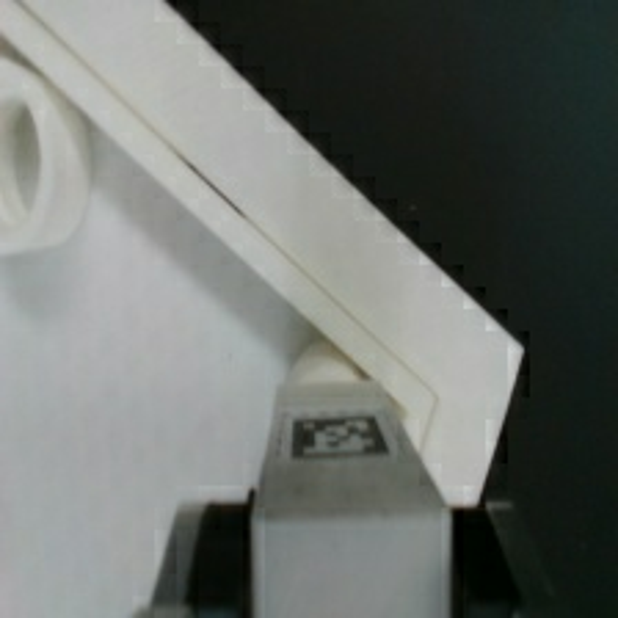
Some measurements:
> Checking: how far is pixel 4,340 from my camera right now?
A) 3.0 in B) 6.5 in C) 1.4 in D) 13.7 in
B) 6.5 in
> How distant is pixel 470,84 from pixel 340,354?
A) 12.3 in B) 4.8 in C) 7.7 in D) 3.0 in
D) 3.0 in
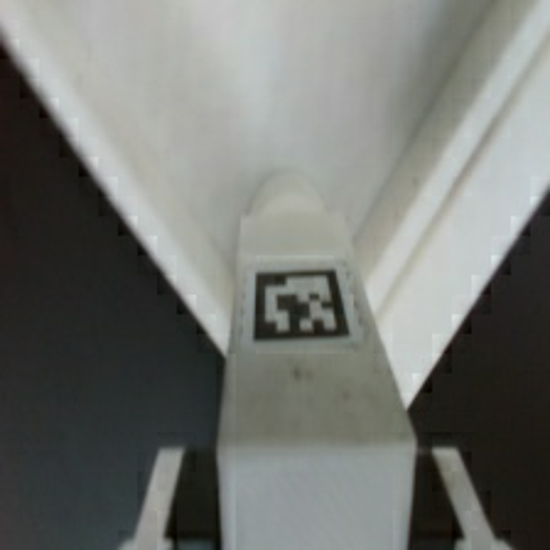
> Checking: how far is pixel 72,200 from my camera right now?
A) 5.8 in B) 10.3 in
A) 5.8 in
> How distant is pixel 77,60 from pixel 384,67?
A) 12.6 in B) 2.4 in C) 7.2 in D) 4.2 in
D) 4.2 in
